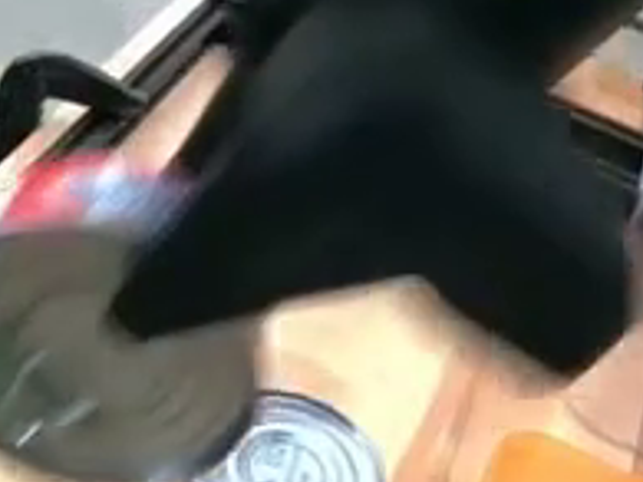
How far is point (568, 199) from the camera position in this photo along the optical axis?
0.508 ft

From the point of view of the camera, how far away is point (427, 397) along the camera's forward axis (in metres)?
0.528

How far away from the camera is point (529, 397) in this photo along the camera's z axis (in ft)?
1.797

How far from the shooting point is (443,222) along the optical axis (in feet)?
0.504

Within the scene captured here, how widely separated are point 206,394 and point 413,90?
0.431ft

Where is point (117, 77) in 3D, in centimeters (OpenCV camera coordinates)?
(-11.9, -9.3, 61.7)

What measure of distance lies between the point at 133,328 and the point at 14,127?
15.52 inches

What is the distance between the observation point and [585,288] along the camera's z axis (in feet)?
0.520

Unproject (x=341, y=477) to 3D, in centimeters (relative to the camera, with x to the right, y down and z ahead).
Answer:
(0.7, 9.6, 43.3)

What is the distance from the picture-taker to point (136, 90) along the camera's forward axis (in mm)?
595

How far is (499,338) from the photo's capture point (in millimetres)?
163

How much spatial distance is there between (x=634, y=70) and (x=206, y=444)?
2.036ft

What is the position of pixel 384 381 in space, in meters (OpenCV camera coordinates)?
(0.029, 0.069, 0.529)

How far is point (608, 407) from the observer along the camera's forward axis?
1.833 feet

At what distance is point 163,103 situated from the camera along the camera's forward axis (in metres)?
0.641
